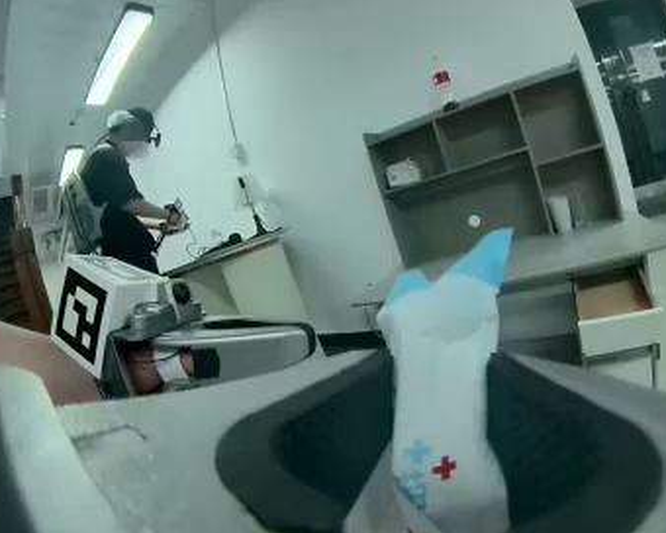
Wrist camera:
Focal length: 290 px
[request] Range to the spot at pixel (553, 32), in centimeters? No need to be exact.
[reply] 64 cm
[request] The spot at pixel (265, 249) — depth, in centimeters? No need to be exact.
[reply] 138 cm
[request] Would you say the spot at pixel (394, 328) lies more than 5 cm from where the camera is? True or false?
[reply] true
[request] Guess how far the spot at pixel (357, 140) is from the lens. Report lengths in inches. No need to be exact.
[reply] 52 in
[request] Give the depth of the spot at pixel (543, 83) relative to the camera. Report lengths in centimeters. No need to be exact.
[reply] 74 cm
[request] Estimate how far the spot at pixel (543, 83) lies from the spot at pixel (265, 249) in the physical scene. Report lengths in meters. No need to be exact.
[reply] 1.35 m
